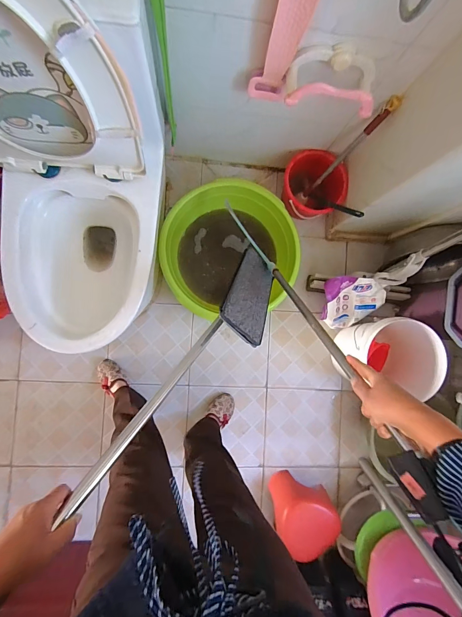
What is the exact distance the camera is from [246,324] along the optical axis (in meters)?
0.673

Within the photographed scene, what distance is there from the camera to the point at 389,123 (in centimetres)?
89.8

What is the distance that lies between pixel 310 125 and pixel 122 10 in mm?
707

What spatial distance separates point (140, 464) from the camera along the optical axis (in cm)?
73.3

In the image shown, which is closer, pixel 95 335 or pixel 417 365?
pixel 95 335

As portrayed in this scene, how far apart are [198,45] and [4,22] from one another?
1.792 ft

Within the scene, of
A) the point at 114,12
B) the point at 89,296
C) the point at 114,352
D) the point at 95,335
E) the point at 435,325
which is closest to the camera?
the point at 114,12

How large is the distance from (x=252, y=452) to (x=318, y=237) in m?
0.876

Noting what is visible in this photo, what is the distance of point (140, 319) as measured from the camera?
46.85 inches

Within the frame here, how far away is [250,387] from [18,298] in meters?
0.811

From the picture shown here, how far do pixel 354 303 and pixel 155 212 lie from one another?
0.767 meters

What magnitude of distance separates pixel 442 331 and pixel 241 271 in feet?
2.247

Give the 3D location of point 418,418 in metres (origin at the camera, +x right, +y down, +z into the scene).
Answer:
(0.227, 0.133, 0.389)

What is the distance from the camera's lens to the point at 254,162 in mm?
1234

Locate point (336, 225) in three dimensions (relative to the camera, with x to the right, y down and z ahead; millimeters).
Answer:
(397, -309, 1201)

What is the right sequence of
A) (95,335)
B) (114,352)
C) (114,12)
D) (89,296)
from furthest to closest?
(114,352) > (89,296) > (95,335) > (114,12)

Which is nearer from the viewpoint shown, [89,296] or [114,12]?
[114,12]

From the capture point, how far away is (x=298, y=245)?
1099 mm

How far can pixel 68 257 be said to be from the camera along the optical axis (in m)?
0.932

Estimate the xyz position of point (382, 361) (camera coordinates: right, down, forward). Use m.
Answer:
(0.575, 0.199, 1.215)

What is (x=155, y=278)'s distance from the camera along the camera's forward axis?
1170 mm

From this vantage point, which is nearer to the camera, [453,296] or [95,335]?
[95,335]

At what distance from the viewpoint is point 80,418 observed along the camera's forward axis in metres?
1.148
